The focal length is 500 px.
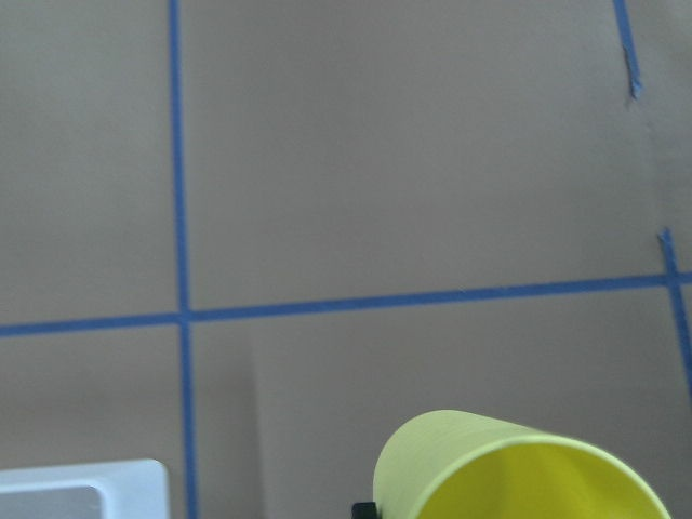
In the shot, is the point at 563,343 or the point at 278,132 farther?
the point at 278,132

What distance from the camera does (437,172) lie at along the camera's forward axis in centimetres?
42.9

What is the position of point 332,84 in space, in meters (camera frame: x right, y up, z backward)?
(-0.013, 0.158, -0.448)

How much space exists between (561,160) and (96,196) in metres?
0.405

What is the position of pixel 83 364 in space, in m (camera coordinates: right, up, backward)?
(-0.222, -0.087, -0.425)

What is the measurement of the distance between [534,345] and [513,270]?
62 mm

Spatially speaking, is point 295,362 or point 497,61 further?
point 497,61

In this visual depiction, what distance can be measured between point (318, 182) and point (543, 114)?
20.1 cm

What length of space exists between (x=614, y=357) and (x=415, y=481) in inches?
12.16

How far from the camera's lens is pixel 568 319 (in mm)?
402

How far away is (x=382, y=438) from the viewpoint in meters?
0.398

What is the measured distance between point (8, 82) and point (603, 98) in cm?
54.1

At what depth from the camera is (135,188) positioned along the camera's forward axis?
446 mm

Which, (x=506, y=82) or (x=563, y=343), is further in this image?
(x=506, y=82)

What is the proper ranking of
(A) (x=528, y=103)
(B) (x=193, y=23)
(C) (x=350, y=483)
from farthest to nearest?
(B) (x=193, y=23), (A) (x=528, y=103), (C) (x=350, y=483)

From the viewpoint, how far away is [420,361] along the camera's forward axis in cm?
40.5

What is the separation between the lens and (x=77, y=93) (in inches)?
18.30

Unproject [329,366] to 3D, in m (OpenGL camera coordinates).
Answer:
(-0.014, -0.084, -0.410)

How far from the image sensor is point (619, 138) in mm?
421

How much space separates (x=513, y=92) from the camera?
0.435m

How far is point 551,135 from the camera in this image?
16.78 inches

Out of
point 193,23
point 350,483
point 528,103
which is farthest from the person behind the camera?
point 193,23

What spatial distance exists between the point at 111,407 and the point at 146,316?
0.079m
